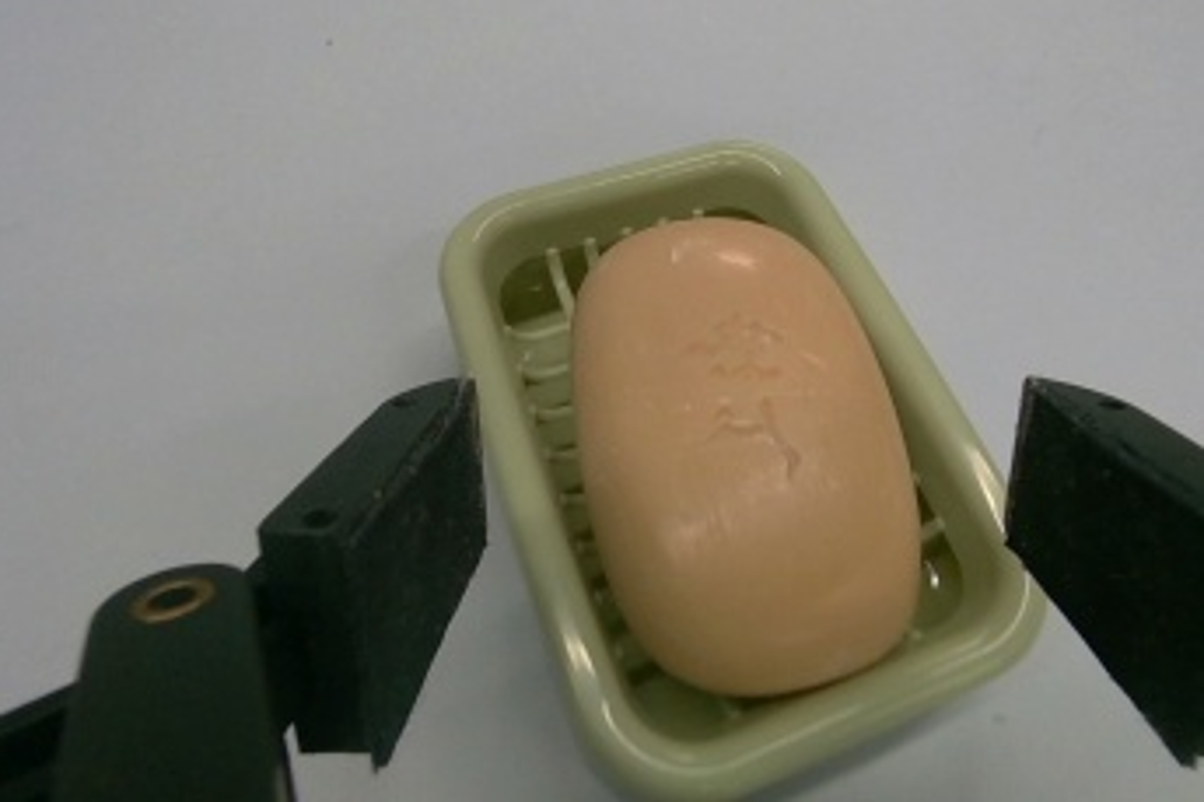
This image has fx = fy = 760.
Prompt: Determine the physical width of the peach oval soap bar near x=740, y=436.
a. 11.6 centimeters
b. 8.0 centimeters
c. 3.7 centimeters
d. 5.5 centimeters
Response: d

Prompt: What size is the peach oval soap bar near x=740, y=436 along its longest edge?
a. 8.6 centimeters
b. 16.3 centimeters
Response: a

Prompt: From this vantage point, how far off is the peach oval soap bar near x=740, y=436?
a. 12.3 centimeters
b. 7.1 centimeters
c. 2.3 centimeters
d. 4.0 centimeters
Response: a

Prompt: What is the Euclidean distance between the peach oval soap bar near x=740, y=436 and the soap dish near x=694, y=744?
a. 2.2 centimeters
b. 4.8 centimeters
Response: b

